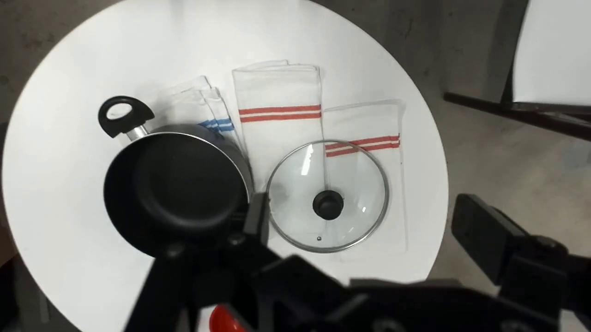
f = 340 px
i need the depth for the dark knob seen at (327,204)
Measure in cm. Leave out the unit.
64.1
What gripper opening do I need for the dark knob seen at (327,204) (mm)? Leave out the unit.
56
